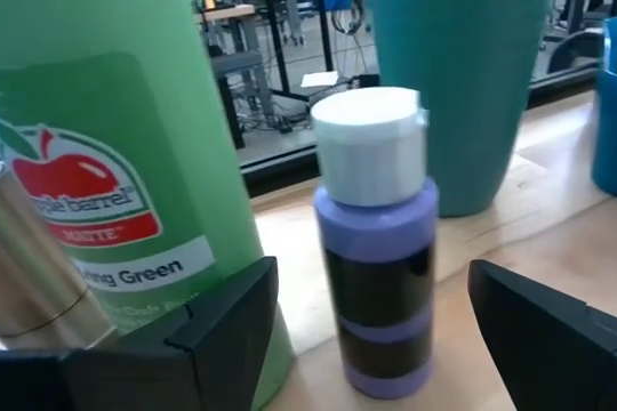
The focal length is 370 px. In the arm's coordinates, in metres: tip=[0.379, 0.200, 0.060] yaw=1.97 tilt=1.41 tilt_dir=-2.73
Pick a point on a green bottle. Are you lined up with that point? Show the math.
Green bottle: at (110, 194)
Going straight down, the gripper lands at: (374, 273)
Error right in the image ≈ -0.056 m
Error up in the image ≈ -0.020 m, after correcting for the viewing angle (in raw pixels, the point is above the landing spot)
Image right, in the arm's axes = (cos(yaw), sin(yaw)) = (cos(1.97), sin(1.97)) = (-0.389, 0.921)
Image up, in the arm's axes = (-sin(yaw), cos(yaw)) = (-0.921, -0.389)
Move = error right × image right + error up × image up = -0.056 × (-0.389, 0.921) + (-0.020) × (-0.921, -0.389) = (0.040, -0.044) m
Goal = tip + move = (0.379, 0.200) + (0.040, -0.044) = (0.419, 0.156) m
Distance to move = √(0.040² + (-0.044)²) = 0.059 m
Lined up (within 0.02 m)? 0.059 ≥ 0.02, so no
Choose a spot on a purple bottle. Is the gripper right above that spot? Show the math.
Purple bottle: at (374, 244)
Going straight down, the gripper lands at: (374, 273)
Error right in the image ≈ -0.002 m
Error up in the image ≈ -0.011 m, after correcting for the viewing angle (in raw pixels, the point is above the landing spot)
Image right, in the arm's axes = (cos(yaw), sin(yaw)) = (cos(1.97), sin(1.97)) = (-0.389, 0.921)
Image up, in the arm's axes = (-sin(yaw), cos(yaw)) = (-0.921, -0.389)
Move = error right × image right + error up × image up = -0.002 × (-0.389, 0.921) + (-0.011) × (-0.921, -0.389) = (0.011, 0.002) m
Goal = tip + move = (0.379, 0.200) + (0.011, 0.002) = (0.390, 0.202) m
Distance to move = √(0.011² + 0.002²) = 0.011 m
Lined up (within 0.02 m)? 0.011 < 0.02, so yes
